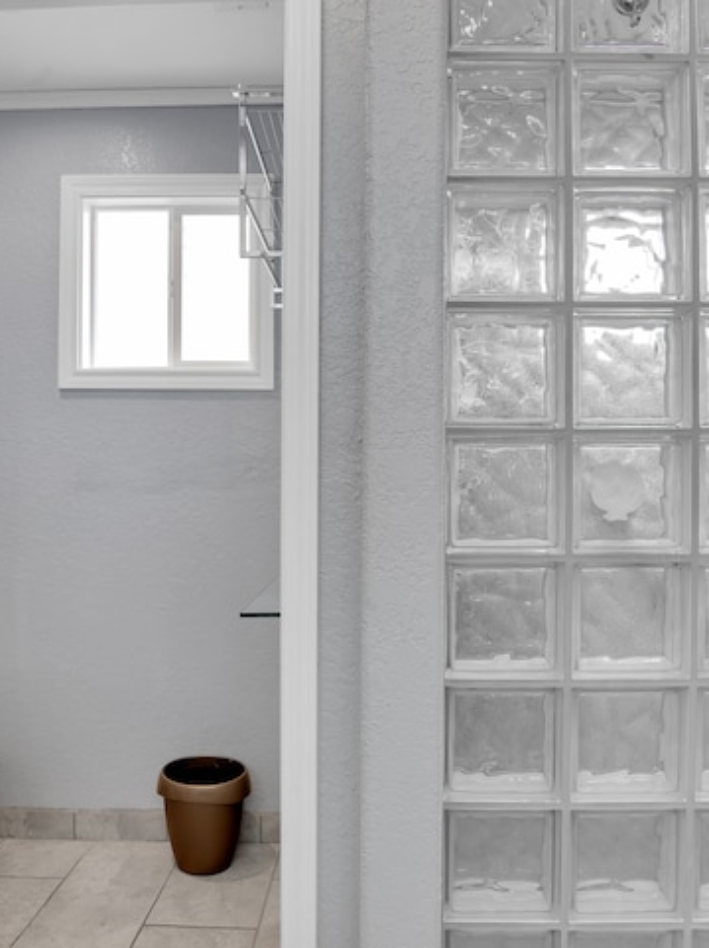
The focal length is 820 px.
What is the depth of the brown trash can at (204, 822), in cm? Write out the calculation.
Opposite edges: (204, 756), (204, 876)
Physical size ≈ 34.5 cm
Apparent size = 876 - 756 = 120 px
Depth = focal length · physical size / apparent size = 820 · 34.5 / 120 = 235.8 cm
